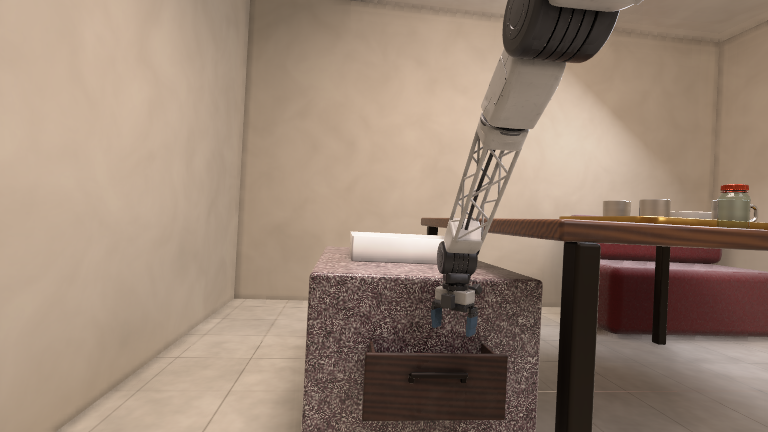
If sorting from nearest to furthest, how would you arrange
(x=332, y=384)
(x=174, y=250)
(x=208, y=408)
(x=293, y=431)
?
(x=332, y=384) < (x=293, y=431) < (x=208, y=408) < (x=174, y=250)

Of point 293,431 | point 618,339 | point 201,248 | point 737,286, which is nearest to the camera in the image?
point 293,431

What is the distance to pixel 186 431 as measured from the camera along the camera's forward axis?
121.8 centimetres

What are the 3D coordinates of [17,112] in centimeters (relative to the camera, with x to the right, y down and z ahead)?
(-97.2, -27.5, 98.5)

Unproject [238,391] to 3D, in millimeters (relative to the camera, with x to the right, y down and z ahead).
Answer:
(-590, 712, 1507)

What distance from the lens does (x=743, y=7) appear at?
9.932 feet

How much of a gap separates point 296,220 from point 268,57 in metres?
1.395

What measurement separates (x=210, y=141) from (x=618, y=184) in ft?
11.455

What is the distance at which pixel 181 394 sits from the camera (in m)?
1.459

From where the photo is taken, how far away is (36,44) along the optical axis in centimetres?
103.3

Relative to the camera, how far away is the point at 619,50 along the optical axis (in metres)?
3.483

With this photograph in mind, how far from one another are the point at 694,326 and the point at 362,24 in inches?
136.22

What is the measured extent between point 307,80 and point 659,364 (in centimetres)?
314.9

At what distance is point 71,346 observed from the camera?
1.231 metres

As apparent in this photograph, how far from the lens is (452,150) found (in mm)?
3306

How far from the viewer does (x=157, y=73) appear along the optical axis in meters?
1.688

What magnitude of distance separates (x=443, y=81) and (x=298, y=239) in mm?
1882

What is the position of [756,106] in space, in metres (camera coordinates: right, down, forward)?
(3.250, -0.955, 3.240)

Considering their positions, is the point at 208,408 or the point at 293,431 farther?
the point at 208,408

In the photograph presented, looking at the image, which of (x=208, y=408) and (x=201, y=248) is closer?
(x=208, y=408)

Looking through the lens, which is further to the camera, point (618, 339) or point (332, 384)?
point (618, 339)

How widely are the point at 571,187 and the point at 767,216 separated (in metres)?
1.540

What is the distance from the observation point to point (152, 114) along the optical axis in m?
1.663
